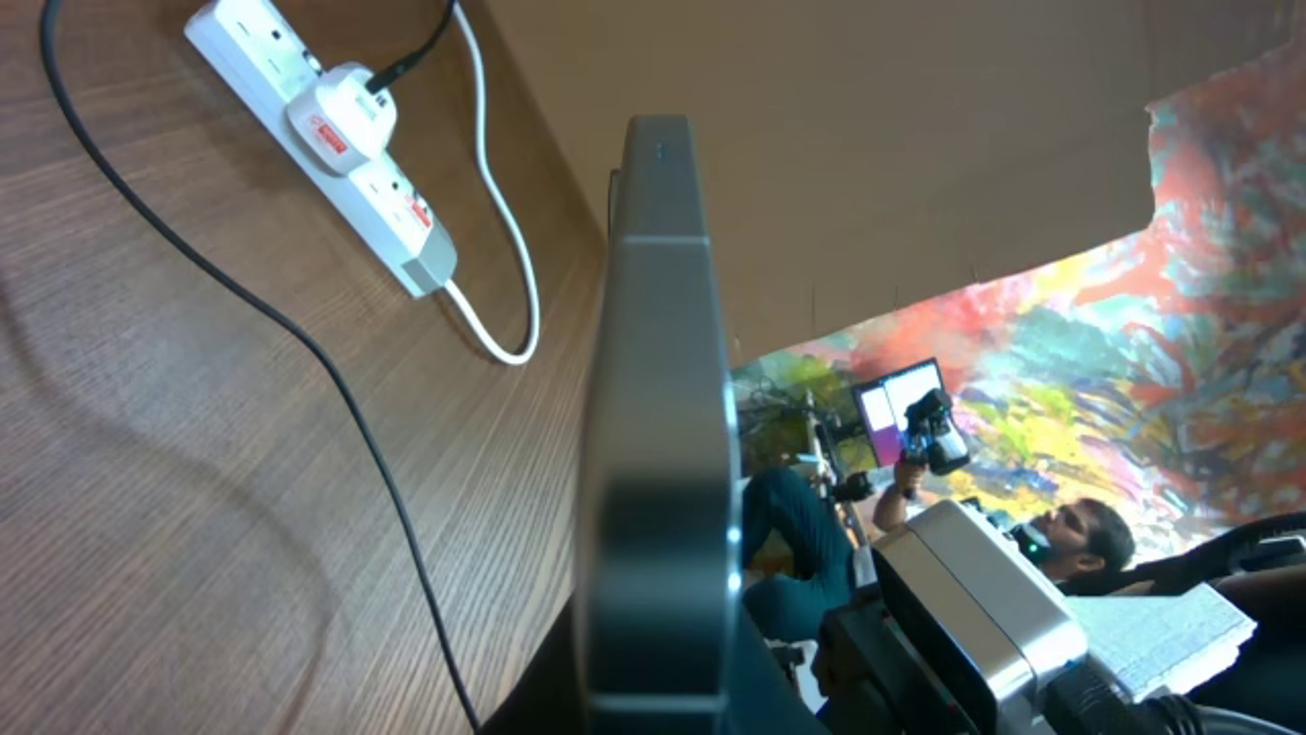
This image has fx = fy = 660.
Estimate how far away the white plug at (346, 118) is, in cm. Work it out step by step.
Physical size ≈ 4.9 cm
Edges: (313, 148), (374, 94)
Size in the image = sqrt((374 - 313)^2 + (148 - 94)^2) = 81 px
Distance = focal length * physical size / size in the image = 660 * 4.9 / 81 = 39.9 cm
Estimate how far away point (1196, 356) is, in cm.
257.6
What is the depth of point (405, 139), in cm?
52.6
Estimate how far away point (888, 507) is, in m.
2.05
